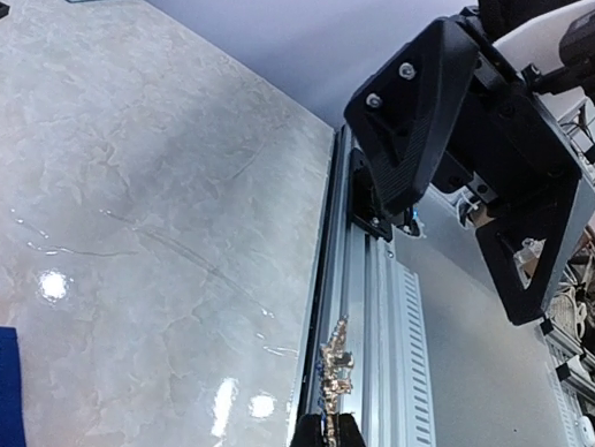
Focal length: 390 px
i need the depth for point [135, 165]
Tell me briefly.
The distance between the lens and point [135, 165] is 329 millimetres.
In this picture, how far from the camera is point [464, 115]? Tell me briefly.
The depth at point [464, 115] is 171 millimetres.
Is point [100, 186] nearer to the camera than point [191, 163], or the other way round? Use a full sentence.
Looking at point [191, 163] and point [100, 186], the camera sits closer to point [100, 186].
Give the 3D distance separating point [464, 115] and point [54, 192]. Tell me briefly.
Point [464, 115] and point [54, 192] are 269 millimetres apart.
How far away does point [543, 410] sit from the point where this was shot? Tell me briefly.
In camera coordinates, point [543, 410] has a depth of 468 millimetres.
Which is farther out, point [593, 232] or point [54, 192]? Use a full sentence.
Comparing point [593, 232] with point [54, 192], the object at greater depth is point [593, 232].
